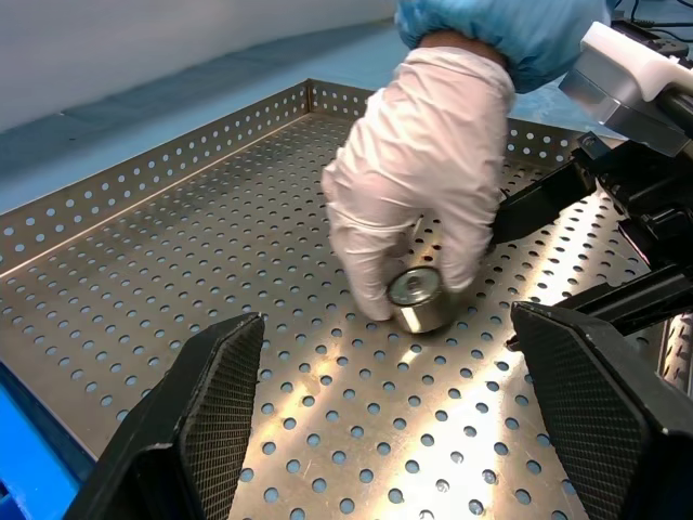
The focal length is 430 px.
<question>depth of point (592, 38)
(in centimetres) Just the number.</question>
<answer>15.3</answer>
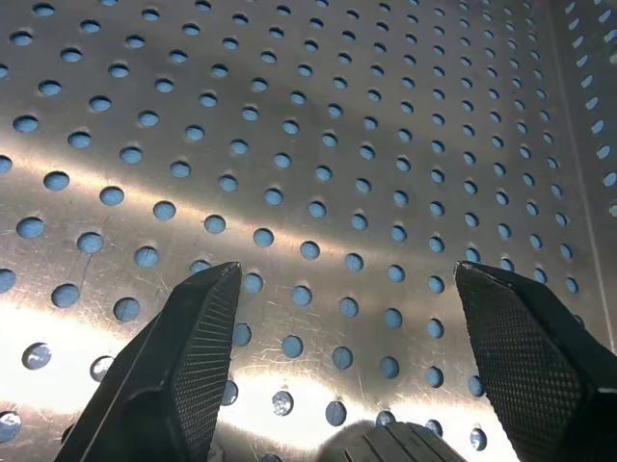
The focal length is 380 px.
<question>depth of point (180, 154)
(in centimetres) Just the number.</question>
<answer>13.7</answer>
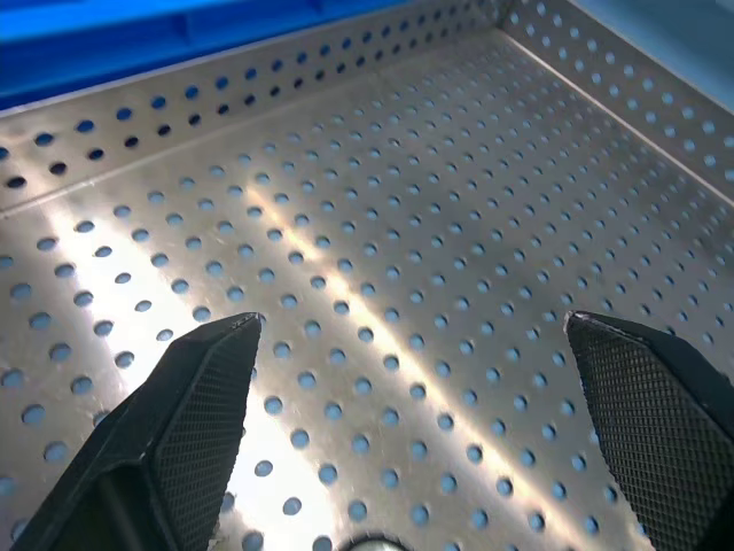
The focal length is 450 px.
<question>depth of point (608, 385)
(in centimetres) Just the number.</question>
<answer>8.7</answer>
